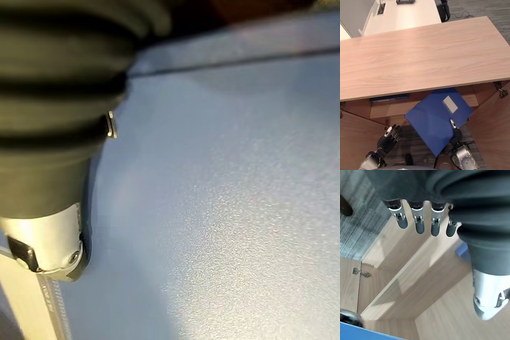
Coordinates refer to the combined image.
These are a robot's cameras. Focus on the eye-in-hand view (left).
Q: I want to know how far the point at (288, 138) is from the camera. Use a full sentence.
A: Along the camera's viewing axis, the point at (288, 138) is 6.6 cm out.
Q: Is the point at (328, 39) nearer the camera than the point at (225, 166) is?
A: yep
Q: What's the length of the vector from the point at (226, 113) to the point at (328, 39)? Use a full sentence.
A: Between the point at (226, 113) and the point at (328, 39), the distance is 2.6 cm.
Q: How far from the camera would you say the point at (4, 119) is? Use a full sentence.
A: The range from the camera to the point at (4, 119) is 5.8 cm.
Q: how far away is the point at (226, 113) from the camera in this shot
Use a full sentence.
A: In this image, the depth of the point at (226, 113) is roughly 6.8 cm.
Q: Based on this photo, what's the distance between the point at (41, 129) and the point at (4, 119)? Use a full sentence.
A: The point at (41, 129) and the point at (4, 119) are 0.9 cm apart.
